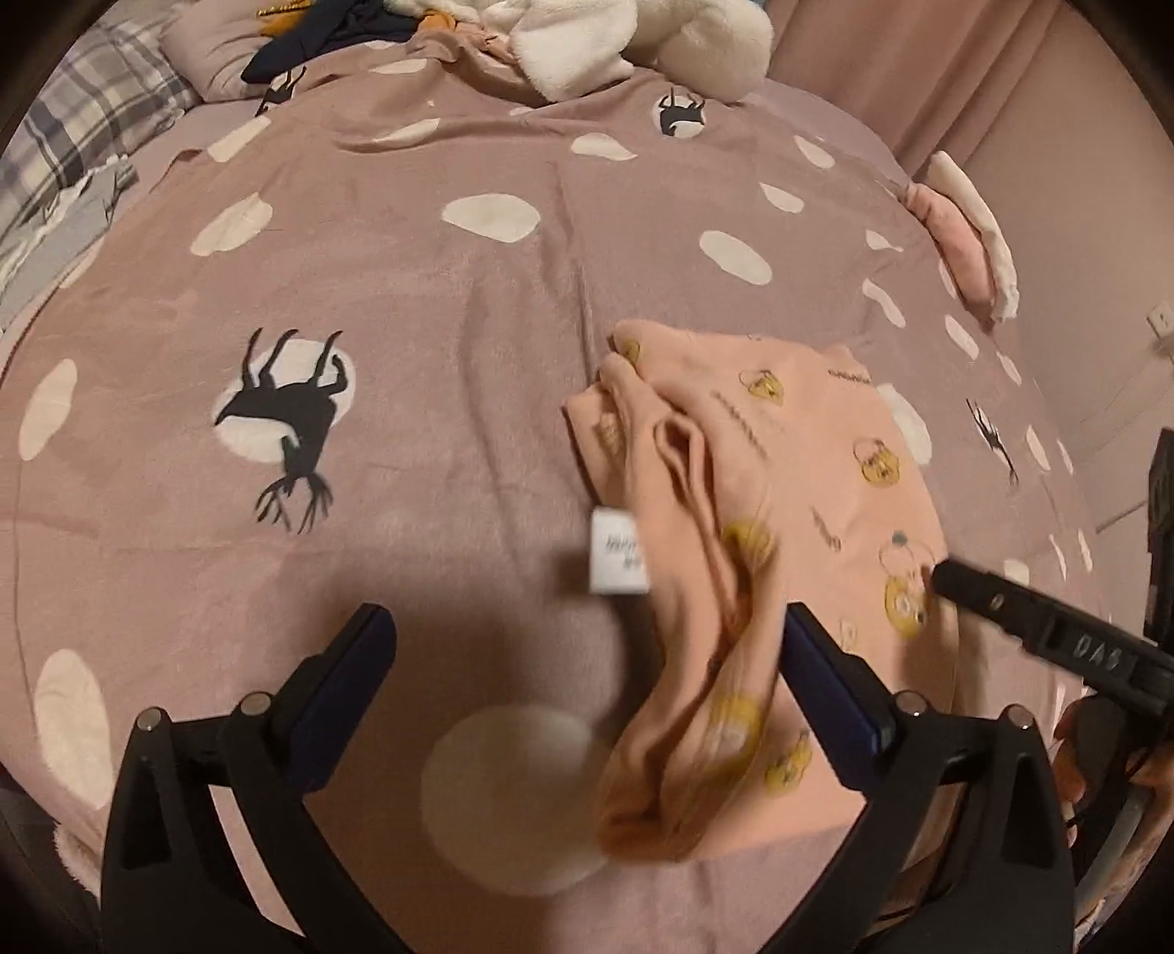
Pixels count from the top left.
Q1. What length does the white label have, in centimetres? Digits only.
A1. 2

Q2. In terms of depth, which comes first from the camera: the dotted bedspread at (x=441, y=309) or the white label?
A2. white label

